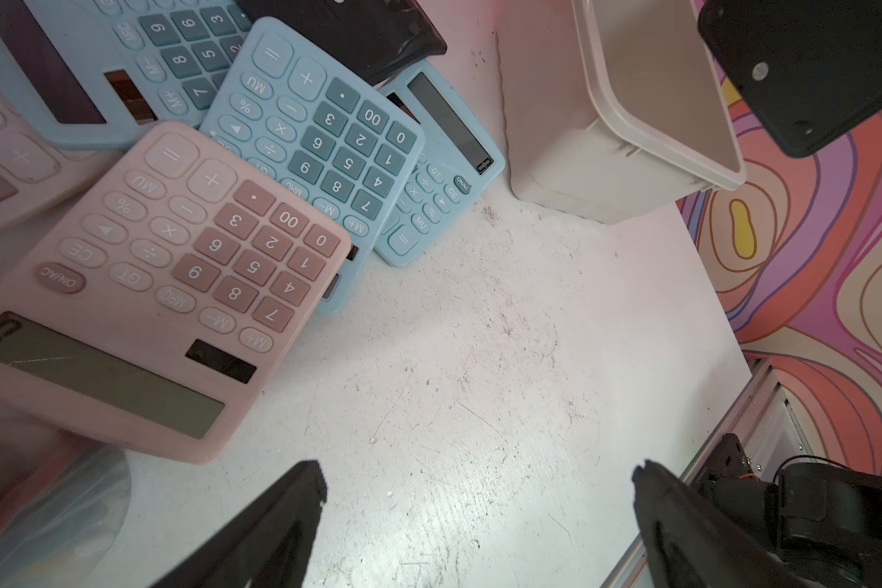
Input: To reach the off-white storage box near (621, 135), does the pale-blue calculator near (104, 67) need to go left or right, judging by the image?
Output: right
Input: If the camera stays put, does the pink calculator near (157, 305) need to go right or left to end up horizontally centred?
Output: right
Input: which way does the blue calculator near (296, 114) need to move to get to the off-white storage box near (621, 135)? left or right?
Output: right
